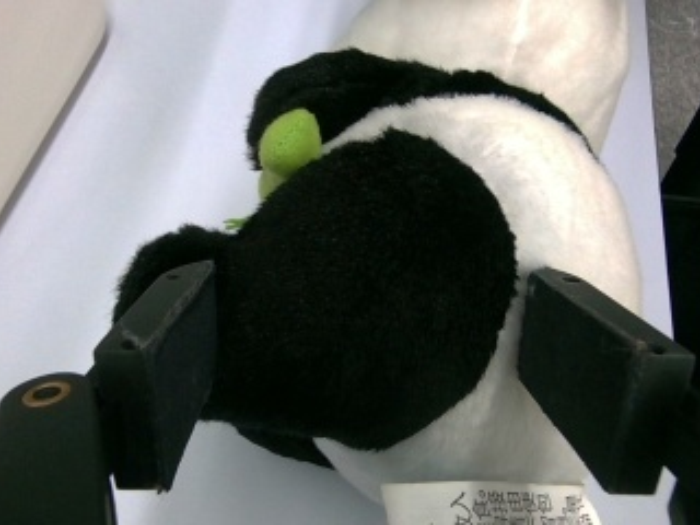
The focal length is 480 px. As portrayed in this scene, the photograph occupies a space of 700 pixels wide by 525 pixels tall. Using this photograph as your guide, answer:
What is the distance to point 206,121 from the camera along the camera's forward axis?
0.29m

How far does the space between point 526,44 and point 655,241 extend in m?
0.14

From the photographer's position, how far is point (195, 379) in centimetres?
8.0

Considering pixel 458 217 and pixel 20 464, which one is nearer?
pixel 20 464

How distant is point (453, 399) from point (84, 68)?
31.8 cm

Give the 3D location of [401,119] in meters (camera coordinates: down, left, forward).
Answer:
(-0.038, -0.013, 0.128)

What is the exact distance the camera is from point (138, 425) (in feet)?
0.21

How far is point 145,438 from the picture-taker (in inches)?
2.58

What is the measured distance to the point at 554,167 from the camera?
4.07 inches

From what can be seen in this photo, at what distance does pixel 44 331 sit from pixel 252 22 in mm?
229

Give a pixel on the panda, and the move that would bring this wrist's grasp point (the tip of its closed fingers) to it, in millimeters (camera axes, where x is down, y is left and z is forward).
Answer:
(375, 285), offset (-3, -1, -24)

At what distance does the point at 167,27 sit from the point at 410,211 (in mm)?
299

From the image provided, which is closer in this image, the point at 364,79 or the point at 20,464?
the point at 20,464

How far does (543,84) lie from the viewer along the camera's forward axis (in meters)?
0.15

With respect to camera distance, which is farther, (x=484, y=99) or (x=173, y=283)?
(x=484, y=99)

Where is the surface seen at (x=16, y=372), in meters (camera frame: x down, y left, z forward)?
(0.059, 0.177, 0.240)

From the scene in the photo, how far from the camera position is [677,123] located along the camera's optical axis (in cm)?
100.6

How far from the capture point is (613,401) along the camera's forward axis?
2.79 inches
